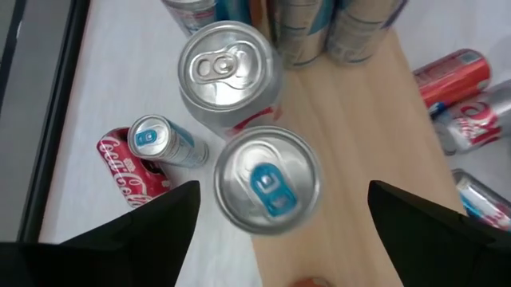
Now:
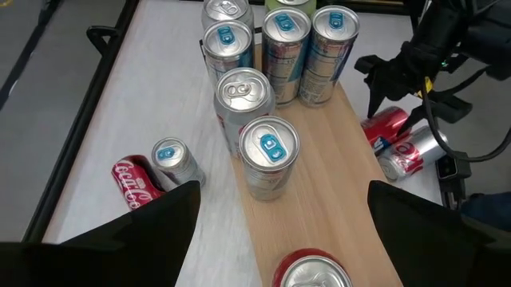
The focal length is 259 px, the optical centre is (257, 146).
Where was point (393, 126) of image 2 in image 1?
[462, 80]
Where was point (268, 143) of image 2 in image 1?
[264, 179]
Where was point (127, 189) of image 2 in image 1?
[116, 172]
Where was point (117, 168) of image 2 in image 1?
[102, 146]
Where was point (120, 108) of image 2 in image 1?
[103, 63]
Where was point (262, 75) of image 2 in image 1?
[258, 34]
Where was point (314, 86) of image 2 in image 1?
[351, 38]
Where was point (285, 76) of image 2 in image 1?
[303, 27]
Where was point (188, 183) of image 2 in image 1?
on the gripper
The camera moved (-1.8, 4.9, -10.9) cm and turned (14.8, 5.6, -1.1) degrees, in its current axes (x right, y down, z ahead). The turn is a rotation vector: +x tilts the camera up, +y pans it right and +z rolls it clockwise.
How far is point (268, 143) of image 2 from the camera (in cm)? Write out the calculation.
Same point in image 1: (264, 179)
Lens distortion: small
Without the rotation = (264, 179) rotated by (-14.8, -5.6, 1.1) degrees = (237, 251)
Shift in y = 251 - 143 = 108 px
Pixels from centre = 251 - 146 = 105 px
Depth = (focal length * move down - pixels from centre * move ahead) / shift = (259 * 4.9 - 105 * (-10.9)) / 108 = (1269.1 - (-1144.5)) / 108 = 2413.6 / 108 = 22.3 cm
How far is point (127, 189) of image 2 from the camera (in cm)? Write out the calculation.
Same point in image 1: (116, 172)
Lens distortion: small
Without the rotation = (116, 172) rotated by (-14.8, -5.6, 1.1) degrees = (69, 244)
Shift in x = 69 - 127 = -58 px
Pixels from centre = 69 - 257 = -188 px
Depth = (focal length * move right - pixels from centre * move ahead) / shift = (259 * (-1.8) - (-188) * (-10.9)) / (-58) = (-466.2 - 2049.2) / (-58) = -2515.4 / (-58) = 43.4 cm
